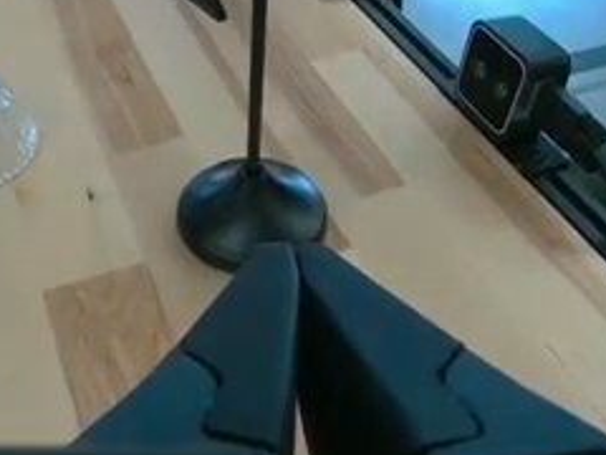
The spot at 84,380: less than 700 mm from camera? Answer yes or no.
yes
How much more distant from the viewpoint is the spot at 162,13 than the spot at 140,405? In millimetres, please. No need to be exact.
around 441 mm
The spot at 357,51 is how far from the camera? In millimetres, please. No need to be exact.
around 485 mm
ok so the spot at 284,72 and the spot at 266,213, which one is further away from the camera in this shot
the spot at 284,72
Work out how far the spot at 271,59 is from the camera's viewpoint. In millimetres, please. No need to be exact.
around 475 mm
The spot at 284,72 and the spot at 266,213: distance? In millimetres, please. No need to be exact.
around 129 mm
what is distance between the spot at 140,405 and the spot at 357,51
In millimetres, please. No need to be exact.
around 438 mm
